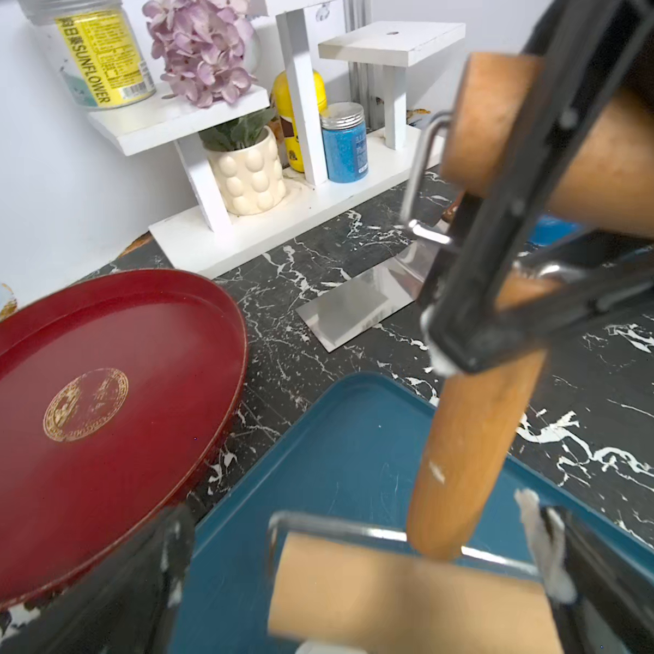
[request] Suppose the planner flips the frame vertically. Which side, left or right, holds the wooden roller near (x=634, y=187)?
[reply] right
[request] Would shoving the wooden roller near (x=634, y=187) rightward bring it closer to the middle of the picture?
[reply] no
